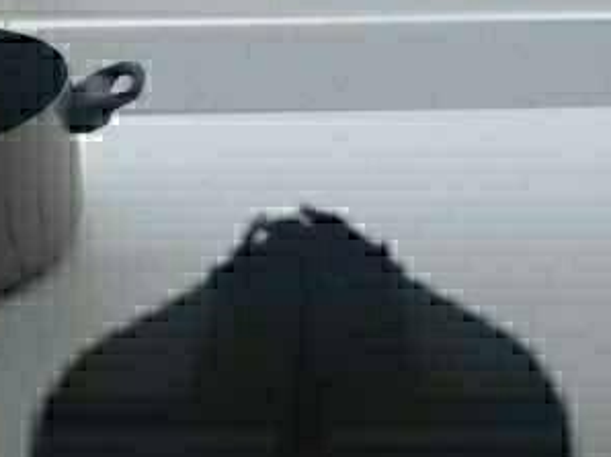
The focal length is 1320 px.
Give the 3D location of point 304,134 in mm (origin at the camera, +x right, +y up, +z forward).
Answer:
(-1, 85, 1186)

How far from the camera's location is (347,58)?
115.6cm

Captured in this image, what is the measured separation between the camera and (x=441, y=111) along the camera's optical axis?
1.178 metres

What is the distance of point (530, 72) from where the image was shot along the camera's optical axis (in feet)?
3.770

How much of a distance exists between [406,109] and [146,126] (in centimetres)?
23.8

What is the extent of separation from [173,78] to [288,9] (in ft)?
0.401

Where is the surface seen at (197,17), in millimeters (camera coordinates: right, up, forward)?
(-95, 186, 1157)

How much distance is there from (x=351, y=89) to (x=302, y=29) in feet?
0.227

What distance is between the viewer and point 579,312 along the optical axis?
3.006 ft

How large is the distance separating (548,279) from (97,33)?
465 millimetres

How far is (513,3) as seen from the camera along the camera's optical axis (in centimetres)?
113.7

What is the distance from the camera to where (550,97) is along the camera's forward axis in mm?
1160

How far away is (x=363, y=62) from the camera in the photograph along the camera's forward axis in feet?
3.791

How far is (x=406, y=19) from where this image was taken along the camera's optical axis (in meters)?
1.140

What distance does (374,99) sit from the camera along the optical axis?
46.02 inches

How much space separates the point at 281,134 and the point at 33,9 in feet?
0.802

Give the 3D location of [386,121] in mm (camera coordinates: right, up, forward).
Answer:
(73, 97, 1194)
